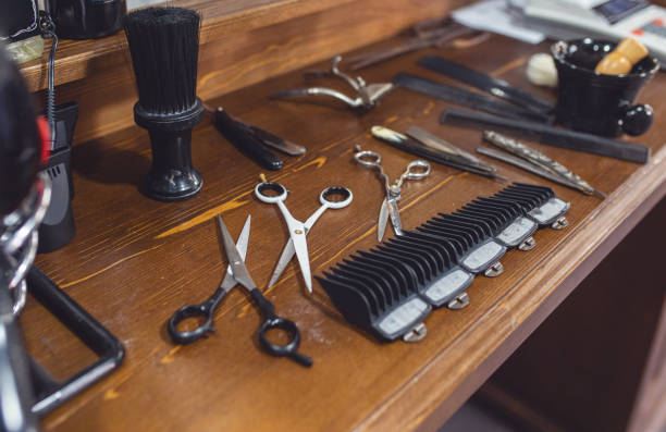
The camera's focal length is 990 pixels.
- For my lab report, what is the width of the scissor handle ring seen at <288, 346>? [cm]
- 2.9 cm
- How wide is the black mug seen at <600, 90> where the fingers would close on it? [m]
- 0.114 m
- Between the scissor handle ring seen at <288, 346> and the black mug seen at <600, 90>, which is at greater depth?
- The black mug
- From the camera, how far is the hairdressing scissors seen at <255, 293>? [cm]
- 79.9 cm
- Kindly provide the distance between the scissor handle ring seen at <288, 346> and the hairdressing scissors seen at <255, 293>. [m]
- 0.067 m
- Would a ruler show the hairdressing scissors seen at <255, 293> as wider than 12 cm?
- No
